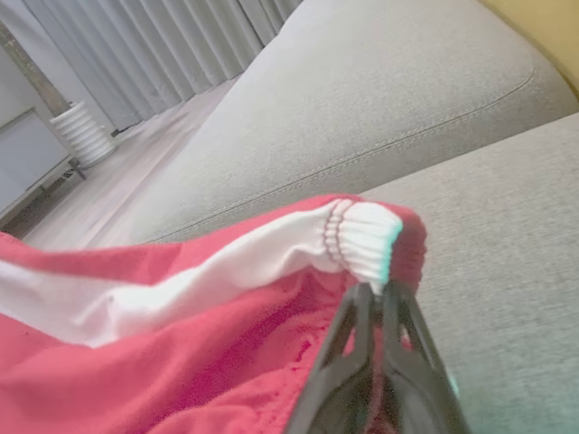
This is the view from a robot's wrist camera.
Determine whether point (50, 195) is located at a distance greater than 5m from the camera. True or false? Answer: False
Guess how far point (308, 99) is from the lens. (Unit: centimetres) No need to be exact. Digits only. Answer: 59
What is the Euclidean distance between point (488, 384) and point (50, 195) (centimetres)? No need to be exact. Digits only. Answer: 346
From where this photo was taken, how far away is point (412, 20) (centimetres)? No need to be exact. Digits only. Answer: 70
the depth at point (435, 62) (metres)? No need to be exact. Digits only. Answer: 0.51
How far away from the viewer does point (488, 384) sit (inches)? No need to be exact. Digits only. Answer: 5
